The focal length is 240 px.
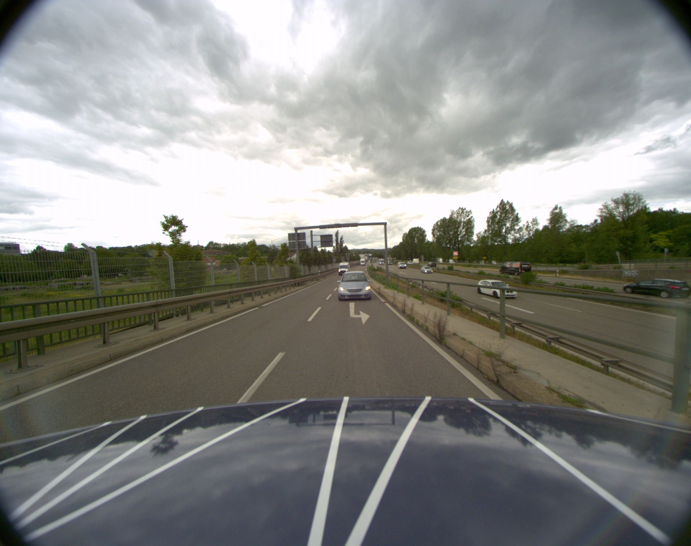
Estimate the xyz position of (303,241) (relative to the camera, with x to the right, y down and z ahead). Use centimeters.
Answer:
(-548, -427, 3072)

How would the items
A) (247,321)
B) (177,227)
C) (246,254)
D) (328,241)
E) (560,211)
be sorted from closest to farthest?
1. (247,321)
2. (177,227)
3. (246,254)
4. (328,241)
5. (560,211)

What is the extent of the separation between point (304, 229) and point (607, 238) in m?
64.3

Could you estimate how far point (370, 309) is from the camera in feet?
34.8

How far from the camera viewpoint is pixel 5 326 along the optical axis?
4173 millimetres

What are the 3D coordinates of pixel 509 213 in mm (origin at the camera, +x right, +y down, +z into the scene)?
(46601, -17742, 69627)

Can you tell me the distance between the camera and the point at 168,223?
1079 cm

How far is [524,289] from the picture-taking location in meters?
25.9

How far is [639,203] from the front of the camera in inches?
1586

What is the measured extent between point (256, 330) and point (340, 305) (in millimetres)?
5368

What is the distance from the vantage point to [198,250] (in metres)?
11.5

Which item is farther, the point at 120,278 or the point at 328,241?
the point at 328,241

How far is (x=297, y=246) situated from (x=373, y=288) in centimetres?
1342

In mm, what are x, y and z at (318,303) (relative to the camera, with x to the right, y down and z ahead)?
(-1536, 1501, 13208)

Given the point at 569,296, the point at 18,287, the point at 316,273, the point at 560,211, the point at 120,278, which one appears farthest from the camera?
the point at 560,211

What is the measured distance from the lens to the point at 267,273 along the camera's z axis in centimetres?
1937

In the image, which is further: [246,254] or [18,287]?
[246,254]

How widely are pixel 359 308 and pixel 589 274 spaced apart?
41.5 meters

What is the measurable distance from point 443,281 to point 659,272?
2217cm

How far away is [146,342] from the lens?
19.2 ft

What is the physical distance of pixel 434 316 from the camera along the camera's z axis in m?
7.79

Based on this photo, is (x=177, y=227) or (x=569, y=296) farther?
(x=569, y=296)

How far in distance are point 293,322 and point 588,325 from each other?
15713 millimetres
